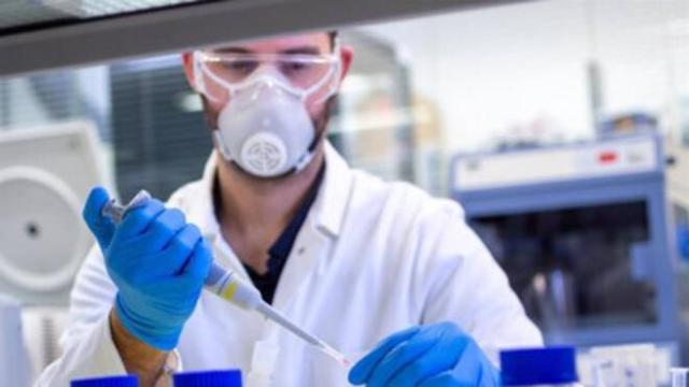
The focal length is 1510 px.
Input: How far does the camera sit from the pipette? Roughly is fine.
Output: 4 ft
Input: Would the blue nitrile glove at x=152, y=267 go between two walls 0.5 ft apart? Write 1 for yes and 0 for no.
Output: 1
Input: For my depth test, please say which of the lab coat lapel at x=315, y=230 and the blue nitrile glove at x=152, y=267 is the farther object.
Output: The lab coat lapel
